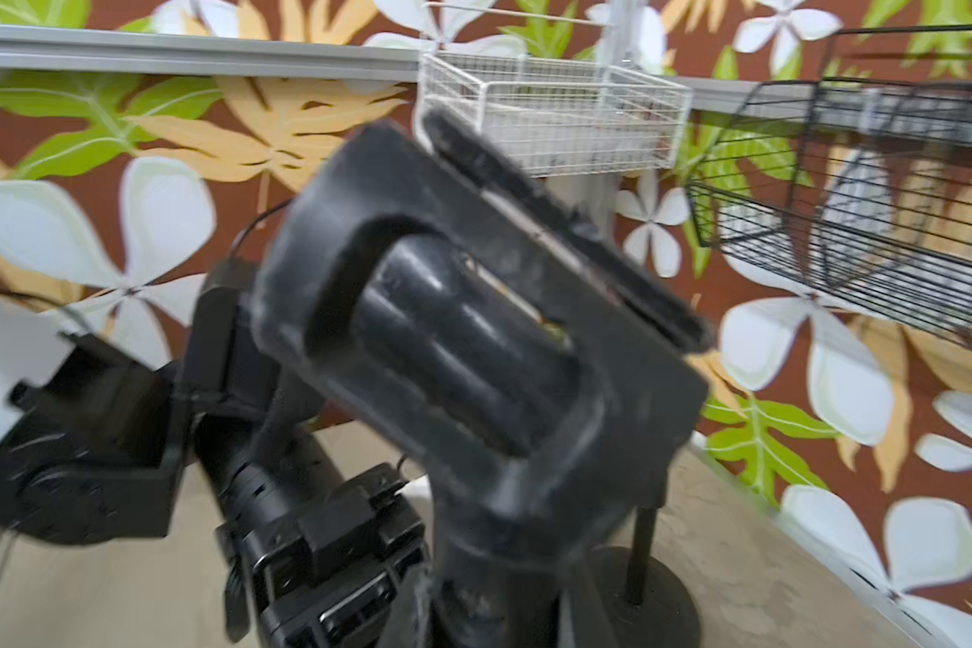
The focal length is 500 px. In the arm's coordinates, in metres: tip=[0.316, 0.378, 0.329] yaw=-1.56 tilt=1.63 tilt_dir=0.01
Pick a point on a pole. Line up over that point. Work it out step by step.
Pole: at (489, 635)
Going straight down, the gripper lands at: (484, 593)
Offset right in the picture ≈ 0.000 m
Offset up in the picture ≈ -0.019 m
Picture right, in the arm's axes = (cos(yaw), sin(yaw)) = (cos(-1.56), sin(-1.56)) = (0.011, -1.000)
Picture up, in the arm's axes = (-sin(yaw), cos(yaw)) = (1.000, 0.011)
Move = offset right × picture right + offset up × picture up = 0.000 × (0.011, -1.000) + (-0.019) × (1.000, 0.011) = (-0.019, 0.000) m
New position = tip + move = (0.316, 0.378) + (-0.019, 0.000) = (0.297, 0.378) m
Length of the move = √((-0.019)² + 0.000²) = 0.019 m
Already lined up (within 0.02 m)? 0.019 < 0.02, so yes
